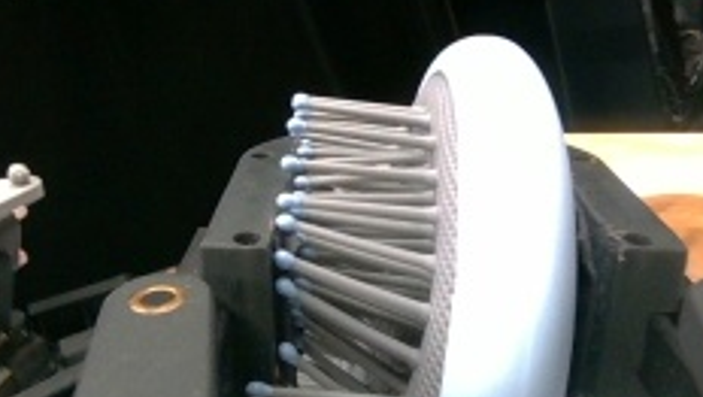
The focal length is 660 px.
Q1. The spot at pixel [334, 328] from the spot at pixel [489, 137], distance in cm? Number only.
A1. 3.1

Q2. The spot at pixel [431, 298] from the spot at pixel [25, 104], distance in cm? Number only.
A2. 120.0

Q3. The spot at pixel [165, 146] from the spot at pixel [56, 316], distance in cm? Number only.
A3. 111.8

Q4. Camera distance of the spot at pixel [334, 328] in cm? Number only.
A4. 8.6

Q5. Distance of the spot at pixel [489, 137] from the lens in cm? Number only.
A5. 8.2

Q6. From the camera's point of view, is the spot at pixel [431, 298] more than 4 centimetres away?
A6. yes

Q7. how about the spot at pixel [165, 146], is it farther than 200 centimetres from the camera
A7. no

